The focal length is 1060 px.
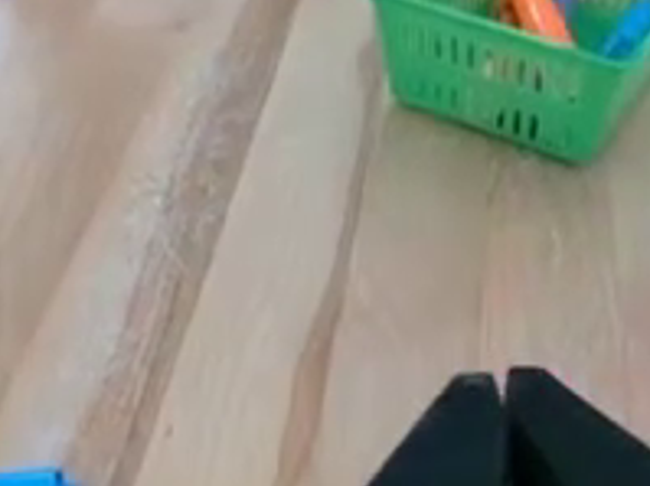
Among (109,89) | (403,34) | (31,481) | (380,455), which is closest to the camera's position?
(31,481)

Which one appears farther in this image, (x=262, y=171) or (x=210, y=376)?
(x=262, y=171)

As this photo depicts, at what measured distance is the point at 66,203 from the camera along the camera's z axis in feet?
1.270

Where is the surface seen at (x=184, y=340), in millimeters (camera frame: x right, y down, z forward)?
(-44, 31, 338)

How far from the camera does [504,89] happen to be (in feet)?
1.277

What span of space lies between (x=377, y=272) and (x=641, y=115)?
0.153m

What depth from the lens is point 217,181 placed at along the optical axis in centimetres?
39.9

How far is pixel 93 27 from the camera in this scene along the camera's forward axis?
48.0 cm

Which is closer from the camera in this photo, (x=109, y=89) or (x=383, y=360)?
(x=383, y=360)

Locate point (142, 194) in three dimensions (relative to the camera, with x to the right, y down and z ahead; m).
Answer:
(-0.067, -0.018, 0.393)

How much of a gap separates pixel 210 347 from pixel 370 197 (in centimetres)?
9.3

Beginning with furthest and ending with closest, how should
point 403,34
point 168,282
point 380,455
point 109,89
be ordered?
point 109,89 → point 403,34 → point 168,282 → point 380,455

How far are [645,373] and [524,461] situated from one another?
261 mm

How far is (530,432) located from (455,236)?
0.294 m

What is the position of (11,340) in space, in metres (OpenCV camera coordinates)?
(-0.098, 0.031, 0.337)

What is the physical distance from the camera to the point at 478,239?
37.8 centimetres

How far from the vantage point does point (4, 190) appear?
393 millimetres

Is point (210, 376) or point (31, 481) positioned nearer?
point (31, 481)

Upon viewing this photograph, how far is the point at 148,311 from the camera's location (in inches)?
13.65

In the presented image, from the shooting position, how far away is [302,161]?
0.409 metres

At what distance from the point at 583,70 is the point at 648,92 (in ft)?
0.333

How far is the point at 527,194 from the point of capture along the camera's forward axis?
1.304 feet

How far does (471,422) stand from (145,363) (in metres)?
0.253
